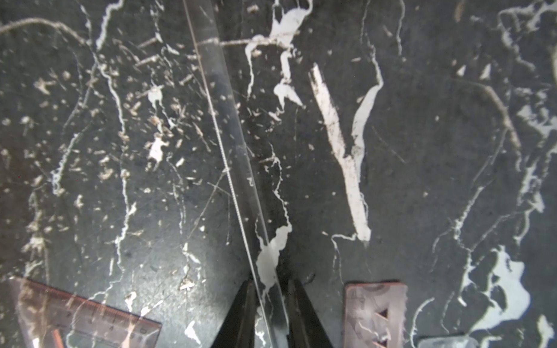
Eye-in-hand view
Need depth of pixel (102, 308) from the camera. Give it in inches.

3.7

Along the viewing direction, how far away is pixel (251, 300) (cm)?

7.8

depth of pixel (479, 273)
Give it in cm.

10.7

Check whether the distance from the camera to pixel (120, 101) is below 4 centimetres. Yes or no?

No

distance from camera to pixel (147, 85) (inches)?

3.4

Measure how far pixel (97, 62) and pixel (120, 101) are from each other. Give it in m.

0.017

